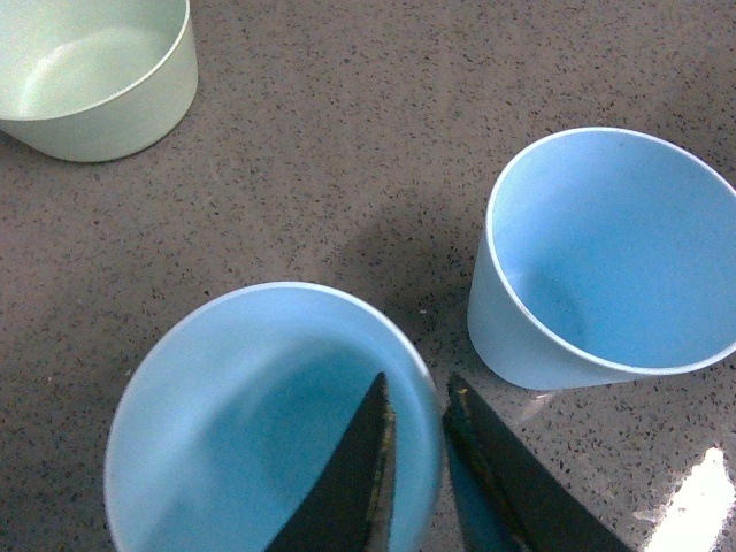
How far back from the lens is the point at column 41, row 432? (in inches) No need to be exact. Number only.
7

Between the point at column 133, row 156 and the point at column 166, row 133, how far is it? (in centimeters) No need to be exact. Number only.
2

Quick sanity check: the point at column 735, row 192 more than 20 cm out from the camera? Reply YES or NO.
NO

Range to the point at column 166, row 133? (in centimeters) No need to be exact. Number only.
24

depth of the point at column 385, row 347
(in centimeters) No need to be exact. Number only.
11

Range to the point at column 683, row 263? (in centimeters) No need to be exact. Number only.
14

